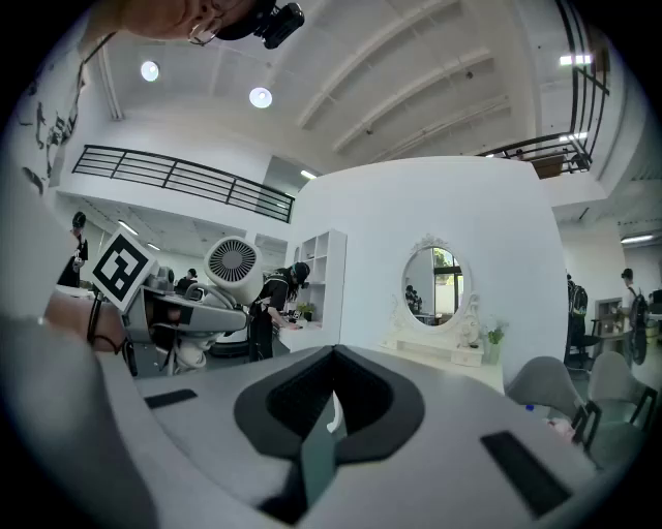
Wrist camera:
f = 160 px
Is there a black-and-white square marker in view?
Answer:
Yes, on the left.
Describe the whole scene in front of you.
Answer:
You are in a bright, white, high-ceilinged room with black railings along an upper level. A curved white wall holds an ornate mirror, with grey chairs to the right and a person in dark clothes leaning over a white surface to the left. Part of someone's face shows at the top, and a gripper is in the foreground.
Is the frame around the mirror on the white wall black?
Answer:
No, the mirror's frame is white.
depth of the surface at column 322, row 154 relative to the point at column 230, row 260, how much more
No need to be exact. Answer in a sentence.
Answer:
The depth of the surface at column 322, row 154 exceeds that of the point at column 230, row 260 by 4.4 m.
